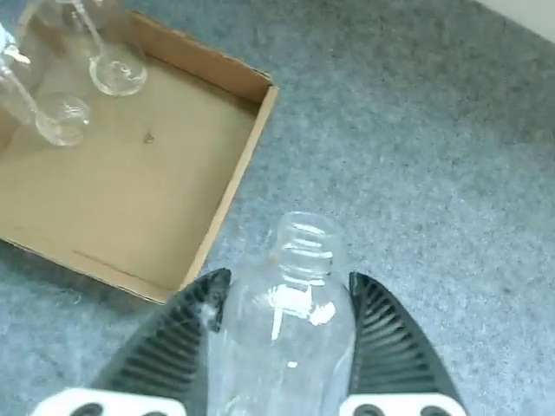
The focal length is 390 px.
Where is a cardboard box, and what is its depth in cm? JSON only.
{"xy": [124, 208], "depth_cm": 26.2}
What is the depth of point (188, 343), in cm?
9.3
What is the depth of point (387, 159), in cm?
30.2
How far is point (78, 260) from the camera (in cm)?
23.7
